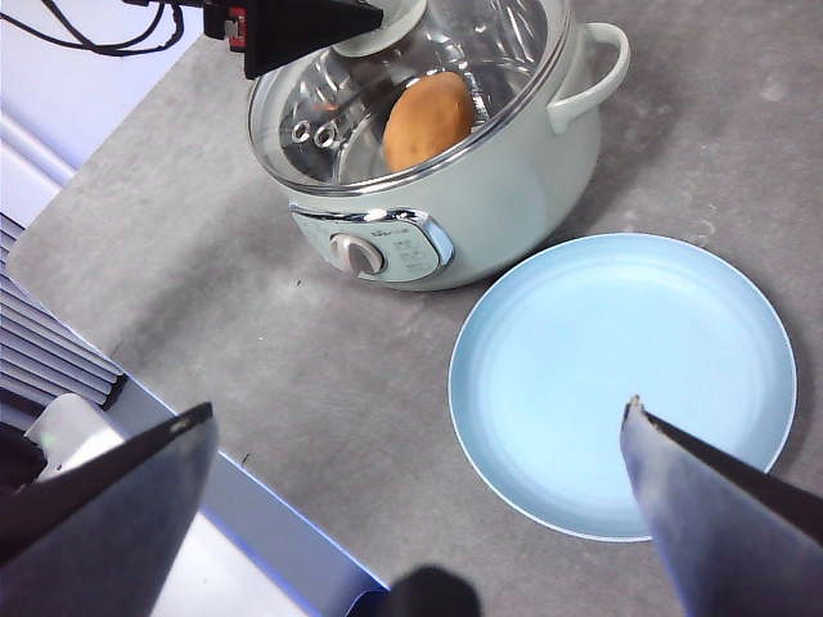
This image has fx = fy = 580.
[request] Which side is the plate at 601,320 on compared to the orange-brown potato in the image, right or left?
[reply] right
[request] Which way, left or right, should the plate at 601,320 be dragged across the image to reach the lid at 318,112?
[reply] left
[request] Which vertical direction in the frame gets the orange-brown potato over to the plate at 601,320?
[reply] down
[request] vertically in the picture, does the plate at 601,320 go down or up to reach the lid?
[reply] up
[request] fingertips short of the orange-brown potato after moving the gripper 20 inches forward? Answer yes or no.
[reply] no
